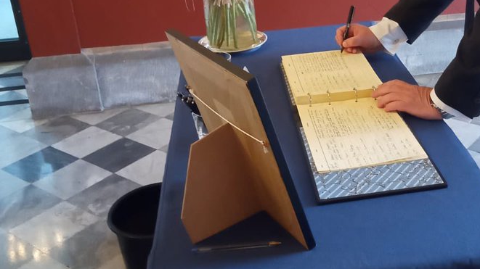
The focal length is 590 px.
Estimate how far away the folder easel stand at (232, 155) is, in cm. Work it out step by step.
Edges: (175, 32), (193, 243)
True size ≈ 35.5 cm
Size in the image = √((193 - 175)² + (243 - 32)²) = 212 px
Depth = focal length · true size / size in the image = 590 · 35.5 / 212 = 98.8 cm
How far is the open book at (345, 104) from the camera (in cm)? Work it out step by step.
Edges: (333, 50), (373, 167)
True size ≈ 27.7 cm
Size in the image = √((373 - 333)² + (167 - 50)²) = 124 px
Depth = focal length · true size / size in the image = 590 · 27.7 / 124 = 131.8 cm
